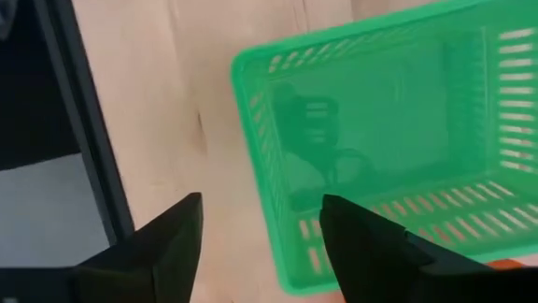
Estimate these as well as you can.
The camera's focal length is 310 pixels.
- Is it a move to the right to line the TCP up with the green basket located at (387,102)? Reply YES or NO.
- YES
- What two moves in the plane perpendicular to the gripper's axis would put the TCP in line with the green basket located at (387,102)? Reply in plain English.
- In the tool frame, pointing the fingers straight at the green basket located at (387,102) calls for a shift of 7.5 cm right and 2.1 cm up.
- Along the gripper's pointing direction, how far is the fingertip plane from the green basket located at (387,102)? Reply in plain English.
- The approach depth from the fingertips to the green basket located at (387,102) is about 7.7 cm.
